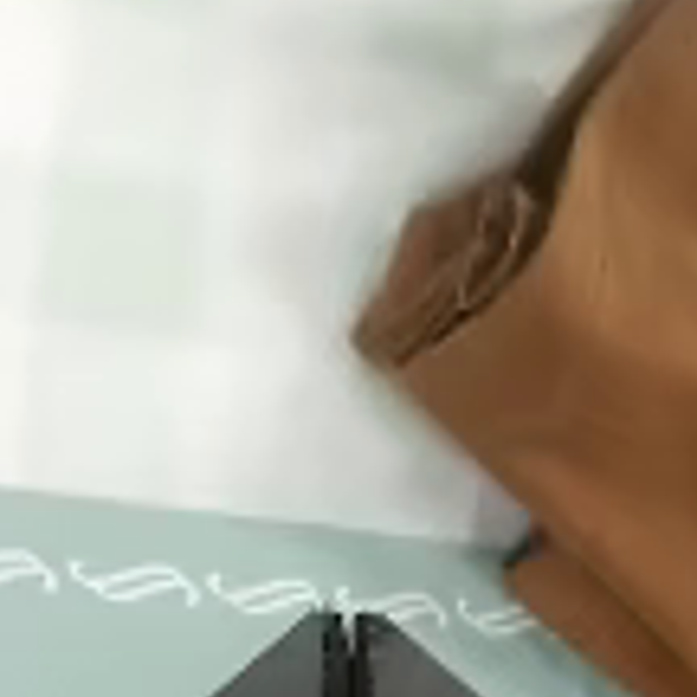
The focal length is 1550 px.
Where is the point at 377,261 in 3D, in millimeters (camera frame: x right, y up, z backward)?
(7, 22, -400)

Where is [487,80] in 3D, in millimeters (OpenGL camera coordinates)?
(37, 71, -418)

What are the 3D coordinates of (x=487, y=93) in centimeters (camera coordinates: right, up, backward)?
(3.7, 6.8, -41.7)

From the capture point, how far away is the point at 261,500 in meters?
0.381

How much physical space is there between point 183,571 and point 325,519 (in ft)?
0.128

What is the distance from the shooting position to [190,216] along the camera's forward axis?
38.1 centimetres

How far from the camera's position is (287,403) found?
0.386m

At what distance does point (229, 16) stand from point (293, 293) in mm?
70

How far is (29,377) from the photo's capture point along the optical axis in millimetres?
361

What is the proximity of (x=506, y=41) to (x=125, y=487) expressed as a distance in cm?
15.9

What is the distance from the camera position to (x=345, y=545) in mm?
389

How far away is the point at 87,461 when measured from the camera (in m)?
0.365

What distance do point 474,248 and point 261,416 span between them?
68 millimetres

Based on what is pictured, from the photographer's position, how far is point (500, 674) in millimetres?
404

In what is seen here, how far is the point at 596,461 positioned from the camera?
0.391 metres

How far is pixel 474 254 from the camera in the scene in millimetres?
391

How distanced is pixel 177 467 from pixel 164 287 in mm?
44

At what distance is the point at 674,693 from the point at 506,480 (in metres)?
0.079
